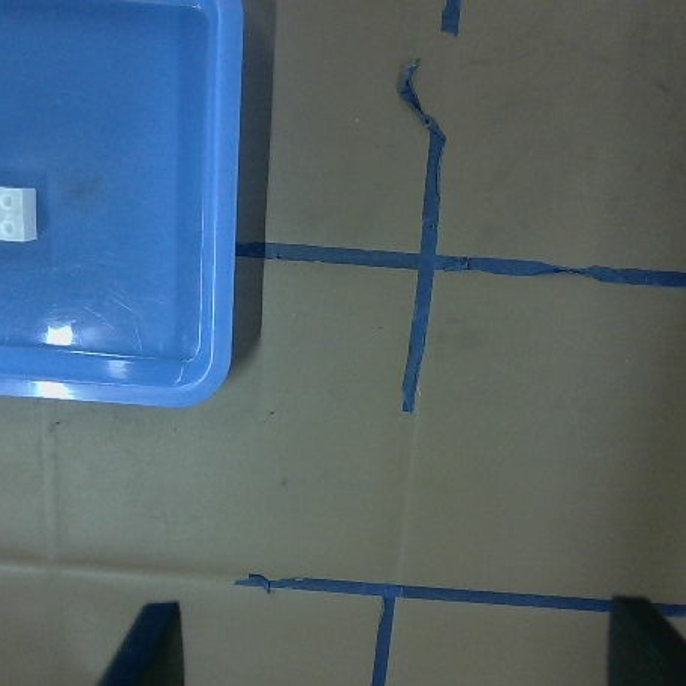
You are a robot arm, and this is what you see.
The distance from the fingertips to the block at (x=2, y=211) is 14.6 in.
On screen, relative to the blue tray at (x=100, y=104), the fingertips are lower.
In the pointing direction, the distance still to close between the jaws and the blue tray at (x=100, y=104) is 11.3 in.
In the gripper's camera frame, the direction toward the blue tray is up.
